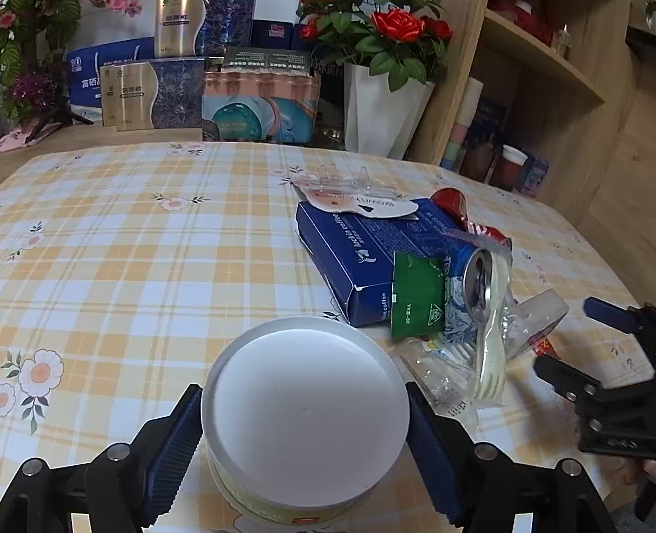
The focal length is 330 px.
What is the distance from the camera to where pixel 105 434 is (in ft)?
0.43

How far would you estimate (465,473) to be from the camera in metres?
0.06

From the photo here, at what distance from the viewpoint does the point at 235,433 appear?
3.51 inches

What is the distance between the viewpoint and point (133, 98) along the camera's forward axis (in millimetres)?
550

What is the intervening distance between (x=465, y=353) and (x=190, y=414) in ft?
0.65

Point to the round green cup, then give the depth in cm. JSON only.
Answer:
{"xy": [302, 416], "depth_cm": 9.8}

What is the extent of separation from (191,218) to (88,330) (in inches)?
6.24

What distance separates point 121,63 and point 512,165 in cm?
91.0

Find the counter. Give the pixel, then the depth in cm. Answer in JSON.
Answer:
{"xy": [91, 278], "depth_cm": 21.7}

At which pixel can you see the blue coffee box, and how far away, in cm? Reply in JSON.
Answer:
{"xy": [345, 261], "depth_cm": 22.6}

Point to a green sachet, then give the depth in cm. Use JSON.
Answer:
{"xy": [416, 290], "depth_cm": 20.5}

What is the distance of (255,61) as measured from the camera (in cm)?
56.3

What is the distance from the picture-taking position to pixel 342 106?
728 mm

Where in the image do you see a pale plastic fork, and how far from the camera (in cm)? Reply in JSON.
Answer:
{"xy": [493, 352], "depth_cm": 20.8}

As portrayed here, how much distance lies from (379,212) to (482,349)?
15.1 cm

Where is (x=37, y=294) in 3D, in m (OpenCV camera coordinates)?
(-0.239, 0.016, 0.189)

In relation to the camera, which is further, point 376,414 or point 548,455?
point 548,455

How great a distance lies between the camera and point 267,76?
457mm

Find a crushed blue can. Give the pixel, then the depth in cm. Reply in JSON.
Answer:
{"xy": [479, 283], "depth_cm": 20.1}

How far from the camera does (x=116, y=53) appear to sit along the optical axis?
544mm

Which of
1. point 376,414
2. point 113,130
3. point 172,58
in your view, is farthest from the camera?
point 113,130

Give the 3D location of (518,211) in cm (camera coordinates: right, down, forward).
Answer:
(37.3, -11.5, 55.6)

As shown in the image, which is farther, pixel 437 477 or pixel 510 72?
pixel 510 72
